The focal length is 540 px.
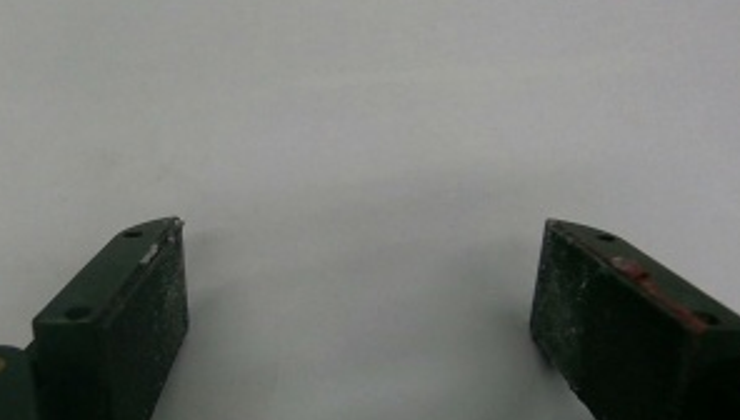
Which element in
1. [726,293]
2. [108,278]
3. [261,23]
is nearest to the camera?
[108,278]

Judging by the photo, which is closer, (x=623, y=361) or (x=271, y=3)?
(x=623, y=361)

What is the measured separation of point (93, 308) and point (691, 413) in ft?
0.24

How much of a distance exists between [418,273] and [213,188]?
0.170ft

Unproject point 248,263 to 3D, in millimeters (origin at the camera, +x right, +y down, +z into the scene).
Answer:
(-27, 12, 118)

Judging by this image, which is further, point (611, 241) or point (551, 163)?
point (551, 163)

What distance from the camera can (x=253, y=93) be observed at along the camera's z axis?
142 millimetres

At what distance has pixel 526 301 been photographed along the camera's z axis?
119 millimetres

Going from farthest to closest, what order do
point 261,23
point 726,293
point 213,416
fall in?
point 261,23, point 726,293, point 213,416

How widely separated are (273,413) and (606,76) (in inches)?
4.81

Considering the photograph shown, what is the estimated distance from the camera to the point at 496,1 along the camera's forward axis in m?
0.17

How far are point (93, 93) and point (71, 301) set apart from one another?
93 mm

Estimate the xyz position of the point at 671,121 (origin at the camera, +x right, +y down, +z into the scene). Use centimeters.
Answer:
(7.6, -2.2, 14.8)

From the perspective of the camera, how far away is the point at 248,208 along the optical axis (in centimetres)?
12.5

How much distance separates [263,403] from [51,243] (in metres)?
0.06

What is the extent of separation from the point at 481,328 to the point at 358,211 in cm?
3.7

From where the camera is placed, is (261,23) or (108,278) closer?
(108,278)

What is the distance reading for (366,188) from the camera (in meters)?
0.13

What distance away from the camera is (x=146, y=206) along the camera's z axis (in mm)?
123

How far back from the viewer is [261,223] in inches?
4.85

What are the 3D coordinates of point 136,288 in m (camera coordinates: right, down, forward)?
(-0.031, 0.011, 0.070)

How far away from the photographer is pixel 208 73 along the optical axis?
14.4 cm

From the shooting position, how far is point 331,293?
0.12 meters
